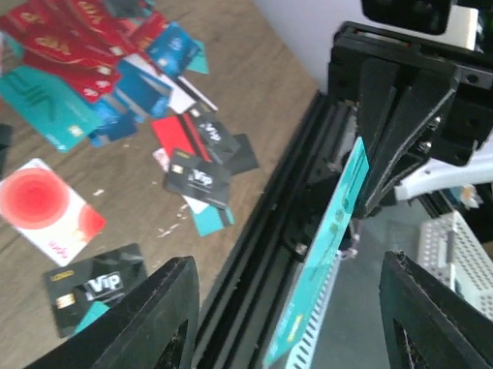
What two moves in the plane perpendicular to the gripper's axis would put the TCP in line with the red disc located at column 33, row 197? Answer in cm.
21.9 cm left; 10.9 cm down.
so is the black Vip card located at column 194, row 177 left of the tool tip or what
Yes.
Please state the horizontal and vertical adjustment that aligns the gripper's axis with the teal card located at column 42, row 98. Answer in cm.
23.5 cm left; 4.3 cm down.
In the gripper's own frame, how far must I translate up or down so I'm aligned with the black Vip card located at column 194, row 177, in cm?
16.0 cm down.
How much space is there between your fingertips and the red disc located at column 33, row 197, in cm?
Around 31.6 cm.
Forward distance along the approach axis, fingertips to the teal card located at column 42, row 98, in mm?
Around 270 mm.
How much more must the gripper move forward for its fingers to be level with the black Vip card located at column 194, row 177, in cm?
Around 32.0 cm.
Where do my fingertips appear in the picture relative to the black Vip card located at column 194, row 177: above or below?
Below.
